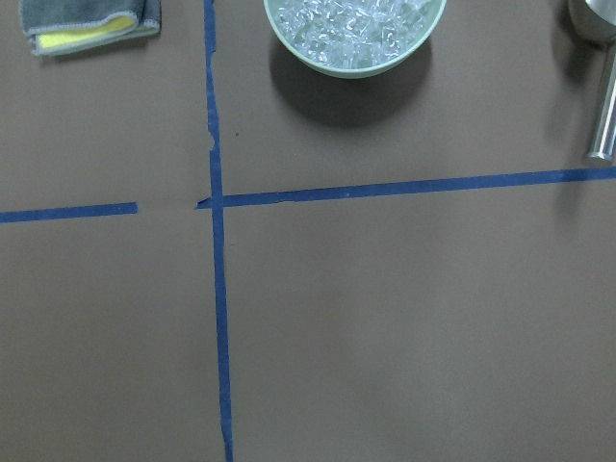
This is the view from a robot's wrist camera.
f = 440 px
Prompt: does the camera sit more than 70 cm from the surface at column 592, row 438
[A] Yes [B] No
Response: B

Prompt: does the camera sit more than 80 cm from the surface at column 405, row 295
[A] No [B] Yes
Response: A

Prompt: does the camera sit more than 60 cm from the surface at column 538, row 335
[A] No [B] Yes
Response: A

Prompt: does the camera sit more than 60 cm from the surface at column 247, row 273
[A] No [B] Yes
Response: A

